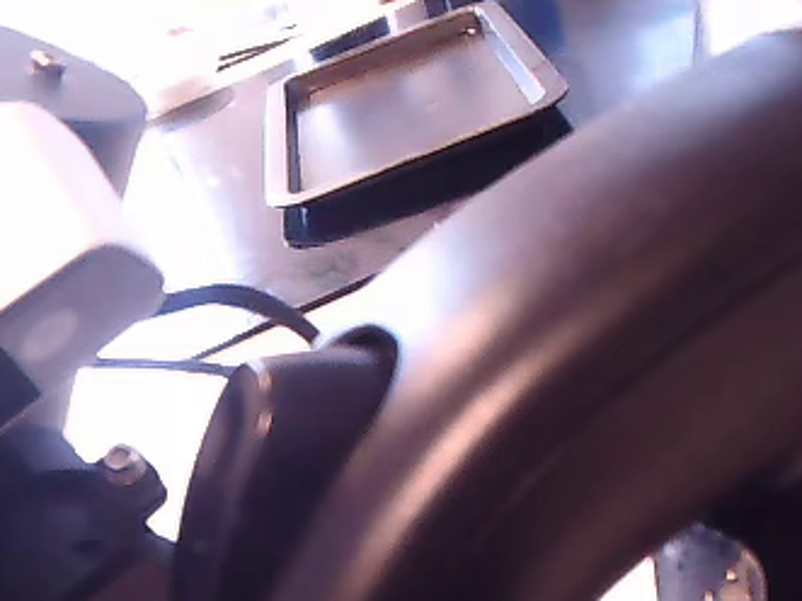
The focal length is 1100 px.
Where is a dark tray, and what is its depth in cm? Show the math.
Pixel: (398, 102)
Endpoints: (268, 154), (536, 48)
Span in the image = √((536 - 268)² + (154 - 48)²) = 288 px
Physical span ≈ 22.3 cm
Distance from the camera = focal length × physical span / span in the image = 1100 × 22.3 / 288 = 85.2 cm
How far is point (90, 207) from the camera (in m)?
0.126
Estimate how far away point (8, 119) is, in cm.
12.5
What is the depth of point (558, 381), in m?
0.079
